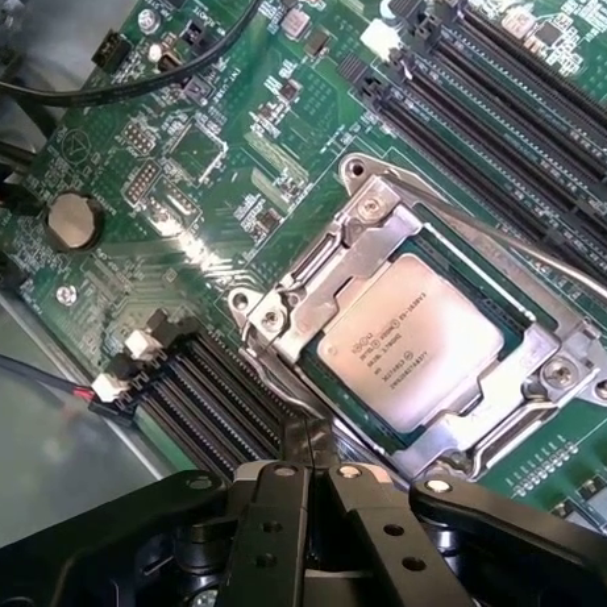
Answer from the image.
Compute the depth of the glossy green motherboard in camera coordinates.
The glossy green motherboard lies at roughly 6.7 inches from the camera.
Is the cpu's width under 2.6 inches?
Yes.
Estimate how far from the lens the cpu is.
The cpu is at a depth of 5.9 inches.
